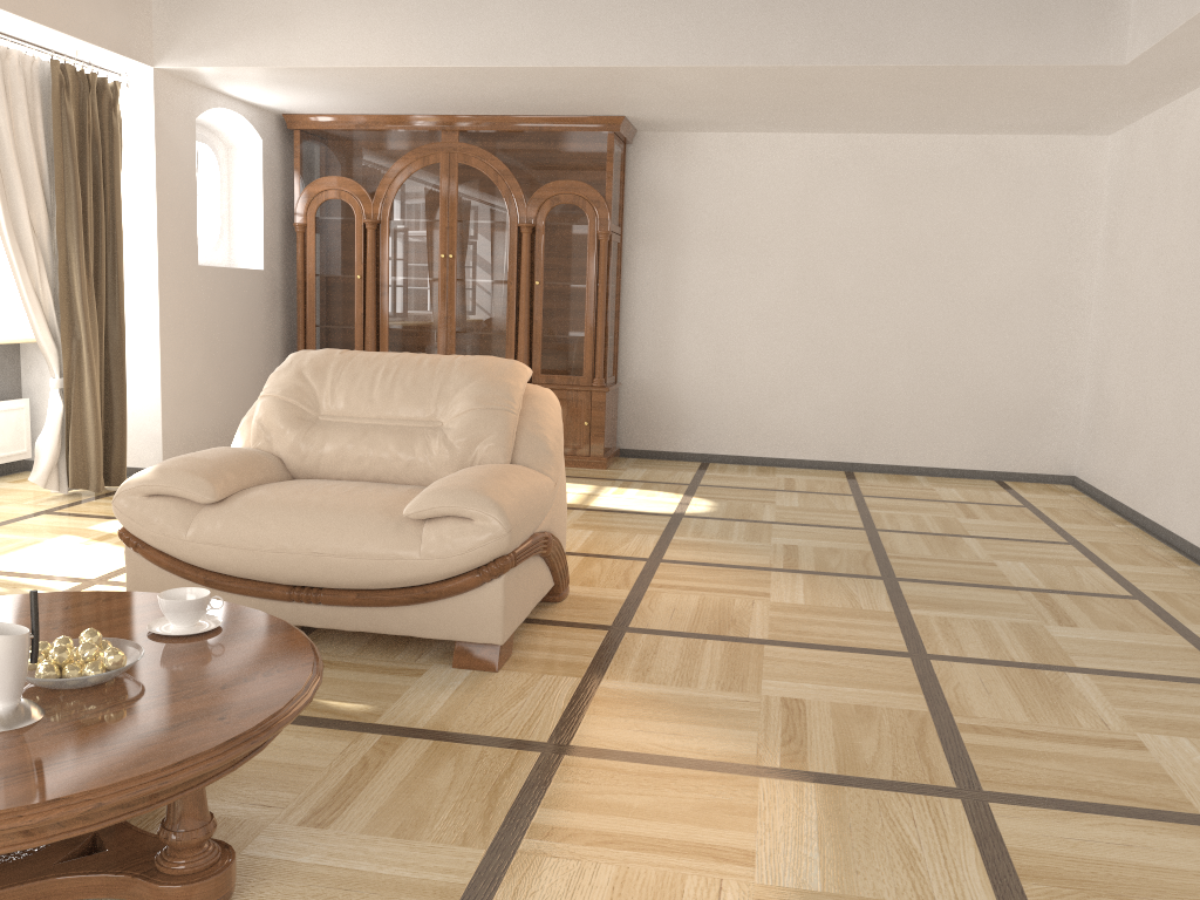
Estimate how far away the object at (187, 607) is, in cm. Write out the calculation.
Opposite edges: (157, 599), (210, 599)
Actual size ≈ 11.3 cm
Apparent size = 210 − 157 = 53 px
Focal length ≈ 1040 px
Distance = focal length × actual size ÷ apparent size = 1040 × 11.3 ÷ 53 = 221.7 cm
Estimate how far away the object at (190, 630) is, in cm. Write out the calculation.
Opposite edges: (148, 627), (221, 624)
Actual size ≈ 15.4 cm
Apparent size = √((221 − 148)² + (627 − 624)²) = 73 px
Distance = focal length × actual size ÷ apparent size = 1040 × 15.4 ÷ 73 = 219.4 cm
